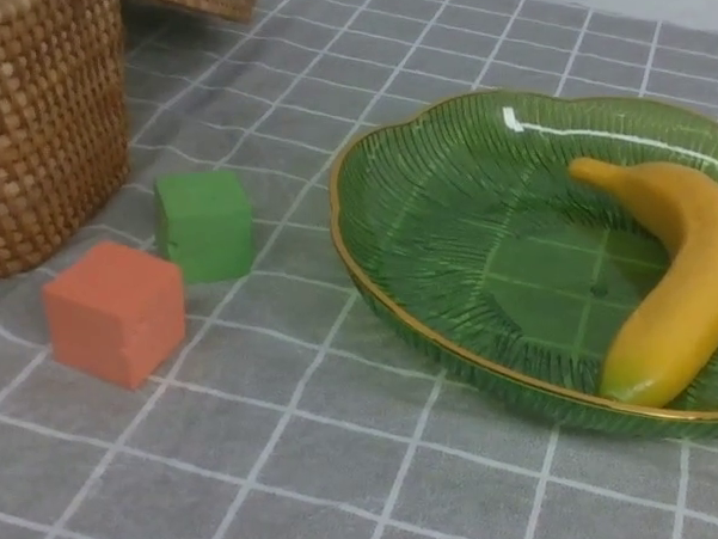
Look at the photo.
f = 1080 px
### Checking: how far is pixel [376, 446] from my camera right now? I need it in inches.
15.4

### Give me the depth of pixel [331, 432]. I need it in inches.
15.7

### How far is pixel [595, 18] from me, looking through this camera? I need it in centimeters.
76.6

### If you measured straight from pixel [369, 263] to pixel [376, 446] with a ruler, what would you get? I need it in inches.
4.1

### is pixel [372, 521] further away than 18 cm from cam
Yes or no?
Yes.

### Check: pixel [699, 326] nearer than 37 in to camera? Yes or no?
Yes.

